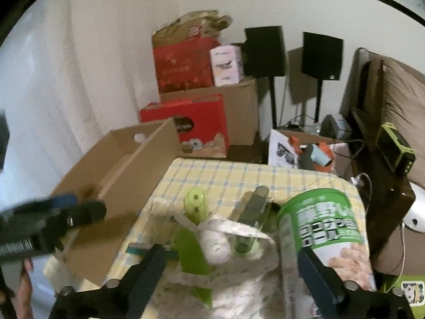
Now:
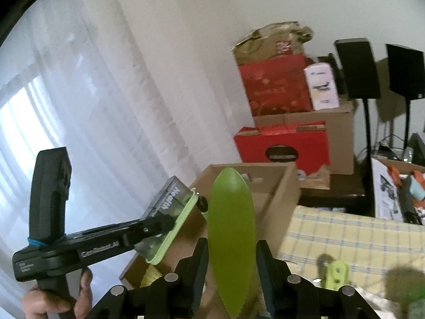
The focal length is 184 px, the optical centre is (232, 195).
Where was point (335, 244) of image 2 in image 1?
[204, 184]
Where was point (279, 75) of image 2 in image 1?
[186, 55]
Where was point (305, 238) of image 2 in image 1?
[177, 181]
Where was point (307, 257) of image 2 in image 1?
[177, 195]
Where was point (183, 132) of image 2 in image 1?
[92, 101]
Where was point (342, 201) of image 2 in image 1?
hidden
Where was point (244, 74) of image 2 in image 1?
[157, 55]
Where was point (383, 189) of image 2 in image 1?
[280, 155]
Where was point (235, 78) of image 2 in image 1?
[148, 59]
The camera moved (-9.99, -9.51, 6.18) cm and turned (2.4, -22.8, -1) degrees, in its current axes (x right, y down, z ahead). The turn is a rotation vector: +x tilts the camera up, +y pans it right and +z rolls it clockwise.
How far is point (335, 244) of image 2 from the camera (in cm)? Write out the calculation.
Same point in image 1: (204, 184)
Lens distortion: too large to triangulate
Depth by eye ≈ 28.5 cm
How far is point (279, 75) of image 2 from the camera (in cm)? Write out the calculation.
Same point in image 1: (186, 55)
Lens distortion: too large to triangulate
Depth by eye ≈ 49.7 cm
